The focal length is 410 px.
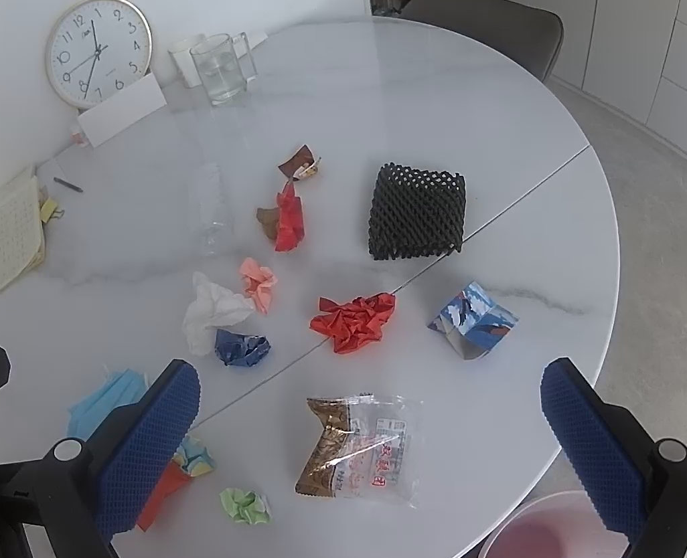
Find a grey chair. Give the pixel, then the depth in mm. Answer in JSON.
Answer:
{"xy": [491, 21], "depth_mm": 708}

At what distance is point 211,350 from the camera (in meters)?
0.428

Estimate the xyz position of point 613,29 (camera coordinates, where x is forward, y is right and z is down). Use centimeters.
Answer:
(132.7, 122.0, -112.0)

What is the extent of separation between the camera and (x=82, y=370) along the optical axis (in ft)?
1.454

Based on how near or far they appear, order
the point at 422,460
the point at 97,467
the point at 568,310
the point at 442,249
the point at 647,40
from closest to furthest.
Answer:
the point at 97,467 → the point at 422,460 → the point at 568,310 → the point at 442,249 → the point at 647,40

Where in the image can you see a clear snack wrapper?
(361,449)

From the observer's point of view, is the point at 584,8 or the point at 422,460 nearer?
the point at 422,460

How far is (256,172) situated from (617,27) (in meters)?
1.814

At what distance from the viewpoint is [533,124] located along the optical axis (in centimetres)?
55.4

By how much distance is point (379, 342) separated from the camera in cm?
40.7

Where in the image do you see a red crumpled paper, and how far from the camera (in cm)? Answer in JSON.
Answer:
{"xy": [357, 319], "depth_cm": 38.3}

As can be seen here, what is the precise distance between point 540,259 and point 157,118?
2.487ft

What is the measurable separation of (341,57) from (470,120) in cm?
34.3

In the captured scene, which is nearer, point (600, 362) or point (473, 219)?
point (600, 362)

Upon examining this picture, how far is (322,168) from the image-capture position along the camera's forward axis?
1.861 ft

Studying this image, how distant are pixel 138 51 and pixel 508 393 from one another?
2.985 ft

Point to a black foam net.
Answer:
(418,212)

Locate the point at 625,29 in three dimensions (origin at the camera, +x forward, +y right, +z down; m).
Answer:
(1.274, 1.251, -1.098)

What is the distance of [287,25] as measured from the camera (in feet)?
3.061

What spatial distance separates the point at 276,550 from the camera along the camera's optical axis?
308mm

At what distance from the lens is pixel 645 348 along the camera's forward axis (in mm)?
1021
